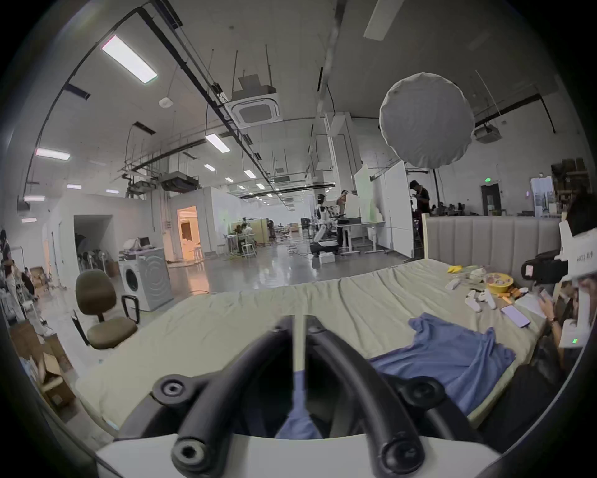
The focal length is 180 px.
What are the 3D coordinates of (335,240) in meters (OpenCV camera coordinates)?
(0.936, 0.015, 4.481)

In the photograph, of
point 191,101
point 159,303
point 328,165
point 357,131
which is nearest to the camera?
point 159,303

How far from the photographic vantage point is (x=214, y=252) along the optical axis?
670.4 centimetres

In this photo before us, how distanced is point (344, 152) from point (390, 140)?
5461mm

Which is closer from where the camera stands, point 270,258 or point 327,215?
point 327,215

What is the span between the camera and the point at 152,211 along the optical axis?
5.730 metres

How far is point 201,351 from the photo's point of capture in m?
0.523

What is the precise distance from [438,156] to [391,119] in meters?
0.517

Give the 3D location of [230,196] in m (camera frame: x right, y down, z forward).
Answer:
(-3.169, -2.035, 7.724)

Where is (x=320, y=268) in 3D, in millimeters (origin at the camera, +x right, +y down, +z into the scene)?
(427, 567, 3509)

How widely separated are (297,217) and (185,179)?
5.020 meters

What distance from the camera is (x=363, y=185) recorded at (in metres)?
4.329

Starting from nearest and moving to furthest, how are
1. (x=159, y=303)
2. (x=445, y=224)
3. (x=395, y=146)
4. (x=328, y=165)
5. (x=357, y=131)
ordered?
(x=445, y=224) → (x=395, y=146) → (x=159, y=303) → (x=357, y=131) → (x=328, y=165)

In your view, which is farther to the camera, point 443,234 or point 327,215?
point 327,215

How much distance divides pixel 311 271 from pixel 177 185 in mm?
6184

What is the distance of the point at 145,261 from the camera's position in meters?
1.803

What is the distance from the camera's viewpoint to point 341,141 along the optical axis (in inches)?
234.69

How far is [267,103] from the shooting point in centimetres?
268.3

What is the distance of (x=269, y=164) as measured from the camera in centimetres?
802.1

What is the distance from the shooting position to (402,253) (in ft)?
10.203

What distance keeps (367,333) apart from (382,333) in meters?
0.057

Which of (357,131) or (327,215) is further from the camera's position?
(357,131)

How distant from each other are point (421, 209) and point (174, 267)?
25.560 ft
